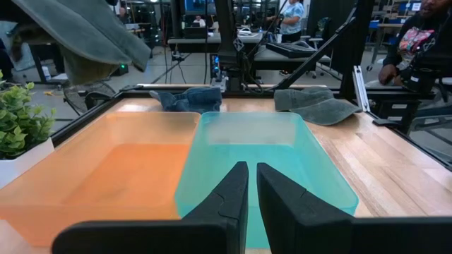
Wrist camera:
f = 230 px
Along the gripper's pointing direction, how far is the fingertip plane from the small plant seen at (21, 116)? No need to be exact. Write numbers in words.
nineteen centimetres
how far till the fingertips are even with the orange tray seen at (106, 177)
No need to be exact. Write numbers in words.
twenty-three centimetres
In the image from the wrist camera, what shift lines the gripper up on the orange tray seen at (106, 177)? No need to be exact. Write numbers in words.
twenty-one centimetres left; fifteen centimetres down
